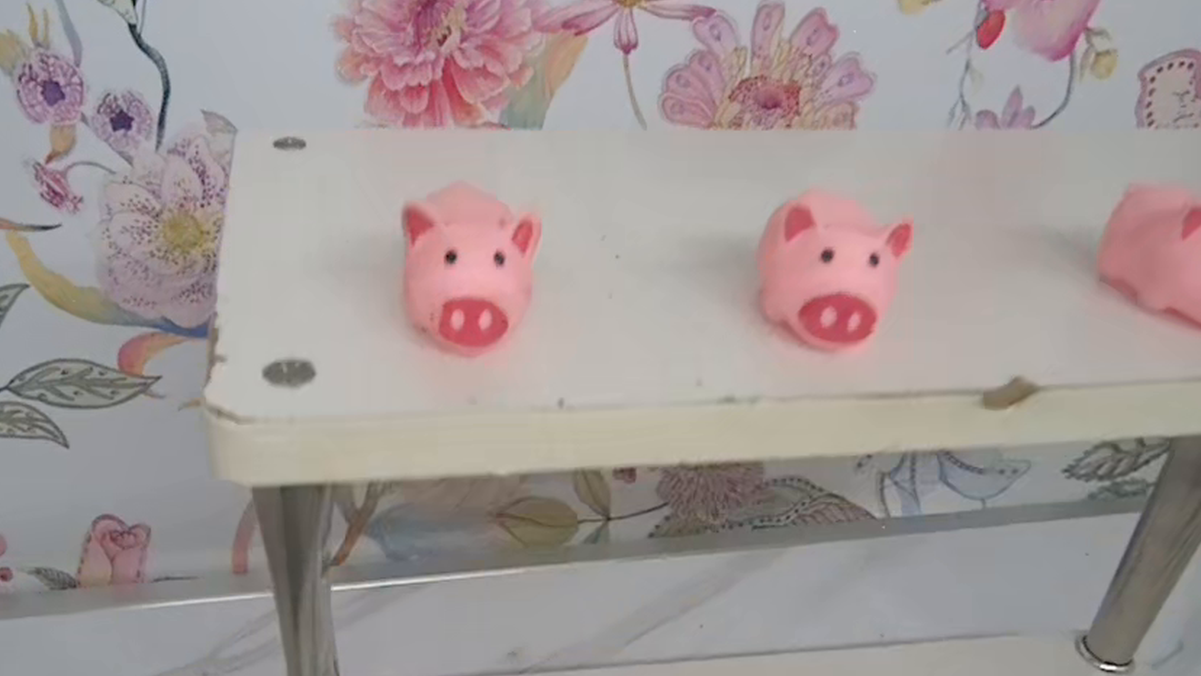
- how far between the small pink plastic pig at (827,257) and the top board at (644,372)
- 52 mm
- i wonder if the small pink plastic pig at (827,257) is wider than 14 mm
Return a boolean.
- True
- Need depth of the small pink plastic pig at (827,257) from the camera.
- 236 mm
